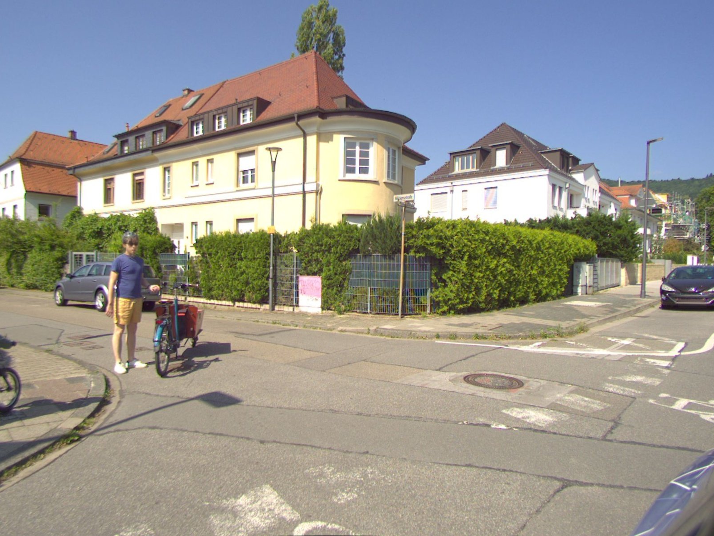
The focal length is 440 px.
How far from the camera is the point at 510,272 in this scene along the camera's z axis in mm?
13422

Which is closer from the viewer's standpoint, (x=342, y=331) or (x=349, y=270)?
(x=342, y=331)

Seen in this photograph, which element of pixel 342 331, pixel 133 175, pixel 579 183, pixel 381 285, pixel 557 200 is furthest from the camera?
pixel 579 183

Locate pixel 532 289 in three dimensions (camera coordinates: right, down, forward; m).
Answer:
(5.69, 0.66, 14.85)

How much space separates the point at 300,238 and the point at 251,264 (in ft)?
6.37

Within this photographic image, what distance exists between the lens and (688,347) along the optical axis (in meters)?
8.06

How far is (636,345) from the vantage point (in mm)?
8273

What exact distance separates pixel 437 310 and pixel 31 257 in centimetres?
2131

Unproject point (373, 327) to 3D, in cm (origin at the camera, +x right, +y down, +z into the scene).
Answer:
(35, 123, 961)

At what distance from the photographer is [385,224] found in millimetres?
10995

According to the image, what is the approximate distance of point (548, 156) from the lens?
3985 cm

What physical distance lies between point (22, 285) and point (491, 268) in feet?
78.2

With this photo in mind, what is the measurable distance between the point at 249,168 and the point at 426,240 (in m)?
12.5

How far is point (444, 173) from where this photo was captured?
4097 centimetres

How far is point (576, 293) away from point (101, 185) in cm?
2808

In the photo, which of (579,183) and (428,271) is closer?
(428,271)

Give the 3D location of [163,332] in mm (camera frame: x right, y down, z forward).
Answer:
(-2530, 818, 5654)

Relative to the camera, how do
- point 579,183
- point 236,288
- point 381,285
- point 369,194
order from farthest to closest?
point 579,183
point 369,194
point 236,288
point 381,285

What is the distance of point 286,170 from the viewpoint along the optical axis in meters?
19.3

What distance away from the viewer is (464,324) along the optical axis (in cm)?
996

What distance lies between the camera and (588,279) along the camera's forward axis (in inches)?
795

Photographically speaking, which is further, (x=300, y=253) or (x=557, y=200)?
(x=557, y=200)

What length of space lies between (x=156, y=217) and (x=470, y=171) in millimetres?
26157
